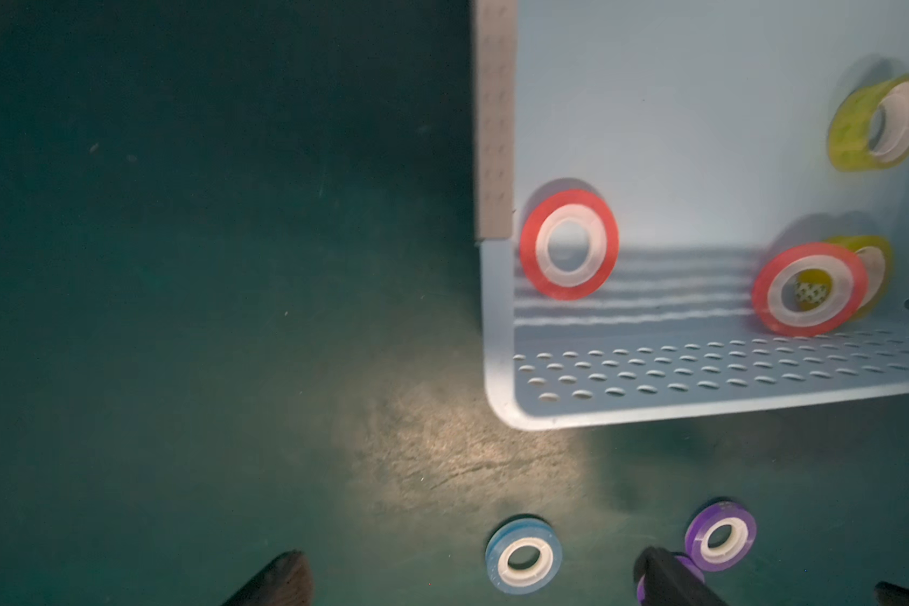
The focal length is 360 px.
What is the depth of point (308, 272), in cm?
18.9
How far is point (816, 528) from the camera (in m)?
0.30
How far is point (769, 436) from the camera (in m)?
0.27
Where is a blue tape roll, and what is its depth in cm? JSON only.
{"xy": [524, 533], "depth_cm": 24.8}
